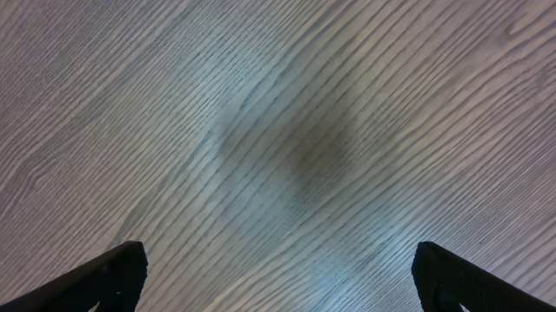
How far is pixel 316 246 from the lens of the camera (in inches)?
10.73

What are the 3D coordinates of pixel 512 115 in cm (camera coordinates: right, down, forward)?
(21.2, -3.7, 25.4)

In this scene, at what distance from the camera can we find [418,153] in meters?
0.259

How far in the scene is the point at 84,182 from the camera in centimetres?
26.3

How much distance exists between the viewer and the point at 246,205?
0.873 ft

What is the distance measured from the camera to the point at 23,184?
264 millimetres

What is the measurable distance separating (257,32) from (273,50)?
20mm

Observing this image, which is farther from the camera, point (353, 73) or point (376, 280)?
point (376, 280)

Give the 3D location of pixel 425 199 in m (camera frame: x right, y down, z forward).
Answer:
(0.138, 0.041, 0.266)

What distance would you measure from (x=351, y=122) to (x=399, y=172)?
65 millimetres

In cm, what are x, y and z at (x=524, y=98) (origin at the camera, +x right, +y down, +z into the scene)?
(22.0, -5.1, 25.2)

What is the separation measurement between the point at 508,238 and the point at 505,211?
2.8 cm

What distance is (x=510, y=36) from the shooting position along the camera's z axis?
24.4 cm

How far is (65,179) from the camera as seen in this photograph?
26.3 cm

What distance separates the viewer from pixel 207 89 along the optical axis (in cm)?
25.0

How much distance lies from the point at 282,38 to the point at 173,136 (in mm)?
130

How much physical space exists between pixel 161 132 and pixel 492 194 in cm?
31.3

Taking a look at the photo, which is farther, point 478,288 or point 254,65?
point 254,65

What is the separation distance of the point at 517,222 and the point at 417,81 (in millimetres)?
168

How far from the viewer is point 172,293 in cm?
28.0

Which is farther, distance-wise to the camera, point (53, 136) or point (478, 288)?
point (53, 136)

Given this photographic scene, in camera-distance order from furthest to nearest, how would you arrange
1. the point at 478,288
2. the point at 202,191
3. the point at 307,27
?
the point at 202,191 → the point at 307,27 → the point at 478,288

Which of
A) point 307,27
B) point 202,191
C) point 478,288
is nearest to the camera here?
point 478,288
